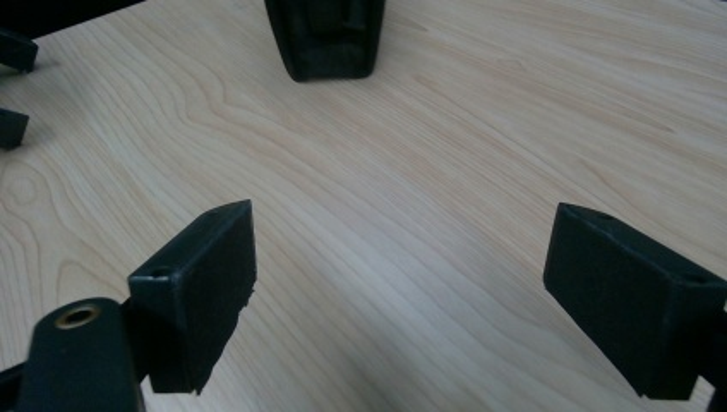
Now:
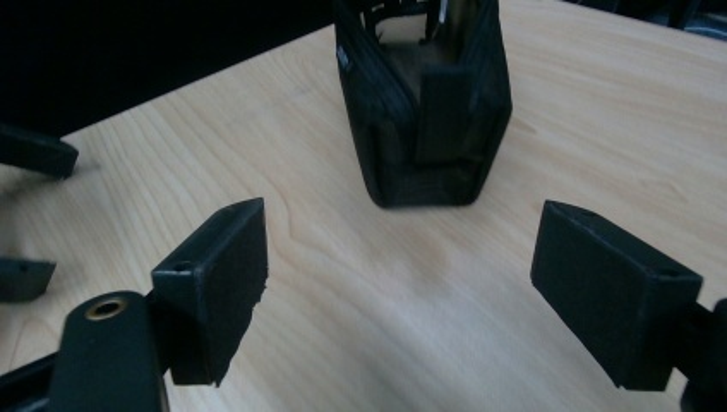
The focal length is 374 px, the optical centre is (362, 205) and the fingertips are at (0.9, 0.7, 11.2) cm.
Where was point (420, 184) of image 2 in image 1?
[324, 57]
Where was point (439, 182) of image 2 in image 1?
[338, 55]
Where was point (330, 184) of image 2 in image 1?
[257, 68]
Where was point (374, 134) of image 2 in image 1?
[280, 6]
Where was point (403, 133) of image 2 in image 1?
[301, 4]
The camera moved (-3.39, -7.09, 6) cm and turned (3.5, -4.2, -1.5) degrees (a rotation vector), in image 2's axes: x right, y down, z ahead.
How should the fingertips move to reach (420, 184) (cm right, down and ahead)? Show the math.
Same point in image 1: (324, 57)
Lens distortion: small
With the camera's turn undone = (324, 57) rotated by (-3.5, 4.2, 1.5) degrees = (356, 83)
Shift in y = 83 − 184 = -101 px
Pixels from centre = 83 − 205 = -122 px
Depth = (focal length × move down − pixels from centre × move ahead) / shift = (374 × (-7.09) − (-122) × 6) / (-101) = (-2651.66 − (-732)) / (-101) = -1919.66 / (-101) = 19.0 cm
Right of the camera = (x − centre x) × depth / focal length = (420 − 362) × 19.0 / 374 = 2.9 cm
Down from the camera = (y − centre y) × depth / focal length = (184 − 205) × 19.0 / 374 = -1.1 cm
From the fingertips = (right, down, depth) − fingertips = (2.9, -1.1, 19.0) − (0.9, 0.7, 11.2) = (2.0, -1.8, 7.8) cm
Between the fingers? no
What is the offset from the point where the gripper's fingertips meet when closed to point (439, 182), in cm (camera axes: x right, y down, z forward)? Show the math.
Same point in image 1: (338, 55)
Lens distortion: small
With the camera's turn undone = (338, 55) rotated by (-3.5, 4.2, 1.5) degrees = (369, 81)
Shift in y = 81 − 182 = -101 px
Pixels from centre = 81 − 205 = -124 px
Depth = (focal length × move down − pixels from centre × move ahead) / shift = (374 × (-7.09) − (-124) × 6) / (-101) = (-2651.66 − (-744)) / (-101) = -1907.66 / (-101) = 18.9 cm
Right of the camera = (x − centre x) × depth / focal length = (439 − 362) × 18.9 / 374 = 3.9 cm
Down from the camera = (y − centre y) × depth / focal length = (182 − 205) × 18.9 / 374 = -1.2 cm
From the fingertips = (right, down, depth) − fingertips = (3.9, -1.2, 18.9) − (0.9, 0.7, 11.2) = (3.0, -1.9, 7.7) cm
Between the fingers? no
